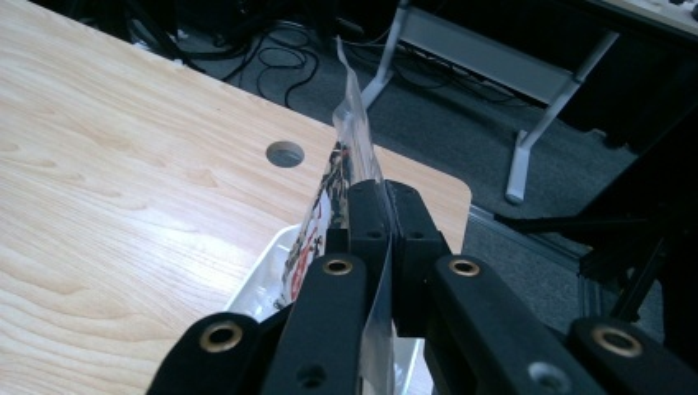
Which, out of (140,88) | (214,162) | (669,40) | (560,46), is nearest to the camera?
(214,162)

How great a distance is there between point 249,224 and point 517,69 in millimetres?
1408

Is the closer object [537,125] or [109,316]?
[109,316]

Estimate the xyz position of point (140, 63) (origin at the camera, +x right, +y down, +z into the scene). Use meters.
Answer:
(-0.303, -0.199, 0.522)

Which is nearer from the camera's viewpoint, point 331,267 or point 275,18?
point 331,267

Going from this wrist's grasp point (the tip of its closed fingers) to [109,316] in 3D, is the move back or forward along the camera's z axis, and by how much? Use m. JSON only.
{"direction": "forward", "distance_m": 0.196}

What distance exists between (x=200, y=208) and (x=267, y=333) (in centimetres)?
36.2

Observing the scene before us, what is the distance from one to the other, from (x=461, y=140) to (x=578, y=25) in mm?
574

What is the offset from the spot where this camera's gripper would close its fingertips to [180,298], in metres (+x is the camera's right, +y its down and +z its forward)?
(-0.164, 0.084, 0.217)

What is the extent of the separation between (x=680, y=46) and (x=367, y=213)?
3.519 feet

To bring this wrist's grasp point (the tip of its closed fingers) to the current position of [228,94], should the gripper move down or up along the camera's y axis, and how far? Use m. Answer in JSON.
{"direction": "up", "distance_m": 0.160}

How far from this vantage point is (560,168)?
1.59 meters

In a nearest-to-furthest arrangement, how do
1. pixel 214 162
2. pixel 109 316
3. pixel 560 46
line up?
1. pixel 109 316
2. pixel 214 162
3. pixel 560 46

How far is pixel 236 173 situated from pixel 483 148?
1.35 meters

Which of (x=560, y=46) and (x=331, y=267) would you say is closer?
(x=331, y=267)

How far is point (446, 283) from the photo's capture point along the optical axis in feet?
0.23

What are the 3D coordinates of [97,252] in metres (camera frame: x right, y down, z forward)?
(-0.239, 0.052, 0.340)

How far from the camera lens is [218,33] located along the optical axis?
1.62m

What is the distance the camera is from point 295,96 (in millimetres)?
1518

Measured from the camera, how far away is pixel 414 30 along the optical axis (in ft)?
4.91

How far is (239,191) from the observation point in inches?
16.39

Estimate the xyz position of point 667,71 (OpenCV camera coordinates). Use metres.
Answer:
(1.327, -0.528, 1.472)

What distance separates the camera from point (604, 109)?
1.69 m

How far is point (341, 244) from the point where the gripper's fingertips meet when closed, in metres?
0.02

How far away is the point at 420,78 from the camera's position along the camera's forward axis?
1.81m

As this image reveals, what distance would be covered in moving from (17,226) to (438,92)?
1704mm

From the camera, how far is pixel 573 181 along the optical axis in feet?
5.09
